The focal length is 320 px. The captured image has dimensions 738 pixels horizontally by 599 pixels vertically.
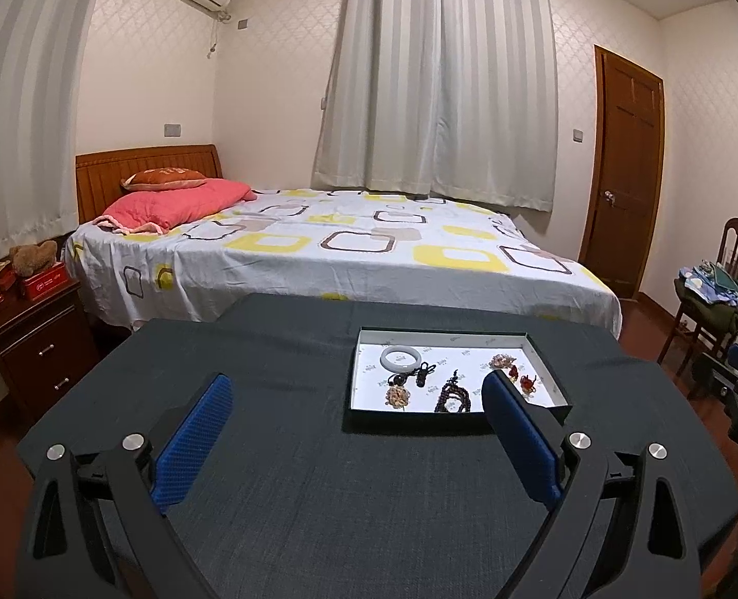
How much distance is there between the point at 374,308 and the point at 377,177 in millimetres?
1476

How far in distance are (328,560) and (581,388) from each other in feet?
1.600

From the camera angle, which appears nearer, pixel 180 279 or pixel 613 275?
pixel 180 279

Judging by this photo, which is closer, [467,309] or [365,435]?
[365,435]

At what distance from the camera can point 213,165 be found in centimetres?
205.9

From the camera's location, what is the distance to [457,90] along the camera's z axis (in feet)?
5.434

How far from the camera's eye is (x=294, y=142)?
6.618 ft

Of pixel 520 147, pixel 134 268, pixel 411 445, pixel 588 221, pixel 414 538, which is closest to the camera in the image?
pixel 414 538

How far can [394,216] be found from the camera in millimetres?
1378

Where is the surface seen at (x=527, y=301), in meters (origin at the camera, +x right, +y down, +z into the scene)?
(0.413, 0.007, 0.754)

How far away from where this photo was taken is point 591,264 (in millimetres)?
2071

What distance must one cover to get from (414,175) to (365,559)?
2.034 m

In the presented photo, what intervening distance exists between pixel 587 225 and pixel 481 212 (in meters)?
1.013

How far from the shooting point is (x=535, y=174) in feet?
6.018

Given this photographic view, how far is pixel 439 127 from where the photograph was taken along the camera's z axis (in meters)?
1.826

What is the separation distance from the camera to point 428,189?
1.986 meters

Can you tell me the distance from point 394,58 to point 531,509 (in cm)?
225.4

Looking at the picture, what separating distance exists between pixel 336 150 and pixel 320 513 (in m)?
2.072

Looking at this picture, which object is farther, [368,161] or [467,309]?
[368,161]

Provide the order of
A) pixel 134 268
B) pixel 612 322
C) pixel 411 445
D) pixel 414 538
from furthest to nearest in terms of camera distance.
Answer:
1. pixel 134 268
2. pixel 612 322
3. pixel 411 445
4. pixel 414 538

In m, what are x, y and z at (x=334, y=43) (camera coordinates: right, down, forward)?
(-0.224, -1.792, 1.680)

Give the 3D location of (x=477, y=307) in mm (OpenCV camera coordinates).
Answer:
(275, 22, 771)

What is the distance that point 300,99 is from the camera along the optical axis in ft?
6.173
